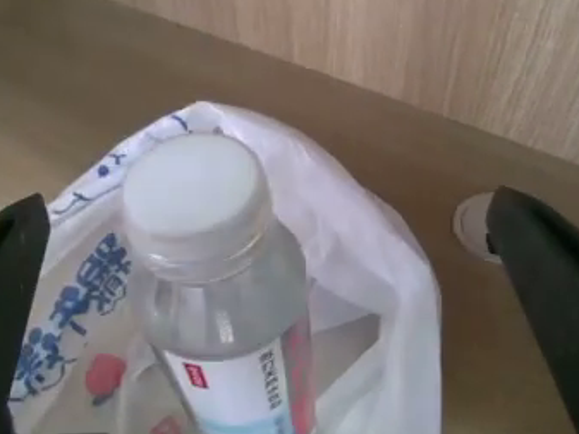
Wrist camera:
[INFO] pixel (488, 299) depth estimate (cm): 34.7
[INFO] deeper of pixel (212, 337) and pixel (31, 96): pixel (31, 96)
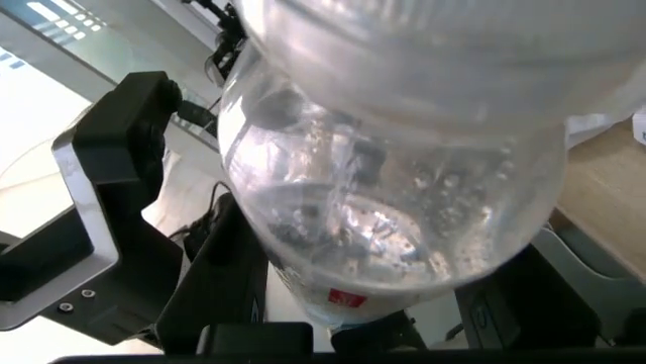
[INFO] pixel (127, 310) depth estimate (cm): 23.7
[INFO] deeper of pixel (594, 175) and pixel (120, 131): pixel (594, 175)
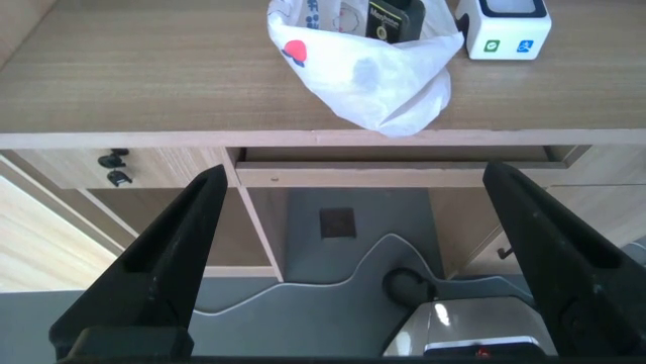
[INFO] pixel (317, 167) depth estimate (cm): 50.4
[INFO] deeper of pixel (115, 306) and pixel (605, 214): pixel (605, 214)
